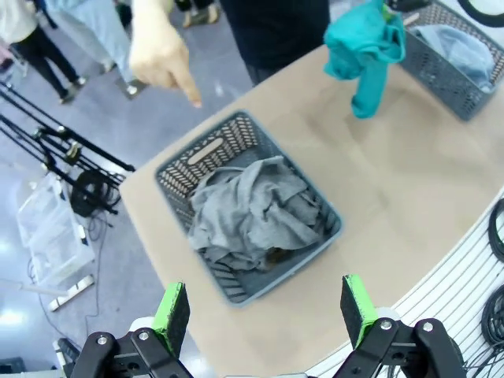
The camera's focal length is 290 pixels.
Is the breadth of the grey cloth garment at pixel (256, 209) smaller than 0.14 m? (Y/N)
N.
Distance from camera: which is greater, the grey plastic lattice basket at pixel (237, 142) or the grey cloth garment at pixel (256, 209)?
The grey plastic lattice basket.
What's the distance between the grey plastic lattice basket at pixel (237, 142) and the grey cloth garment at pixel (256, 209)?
0.231 m.
